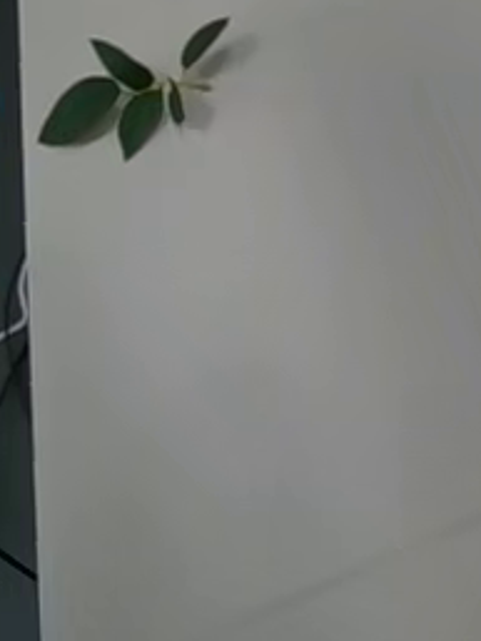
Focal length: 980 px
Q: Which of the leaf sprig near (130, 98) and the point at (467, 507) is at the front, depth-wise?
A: point at (467, 507)
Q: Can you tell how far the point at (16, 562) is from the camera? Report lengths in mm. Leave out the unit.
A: 1558
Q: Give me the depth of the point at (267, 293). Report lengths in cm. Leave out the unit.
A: 53.7
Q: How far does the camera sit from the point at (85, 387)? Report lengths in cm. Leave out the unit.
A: 56.5
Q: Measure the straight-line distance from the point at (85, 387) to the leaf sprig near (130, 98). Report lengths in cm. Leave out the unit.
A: 23.1
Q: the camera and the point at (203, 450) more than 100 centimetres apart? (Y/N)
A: N
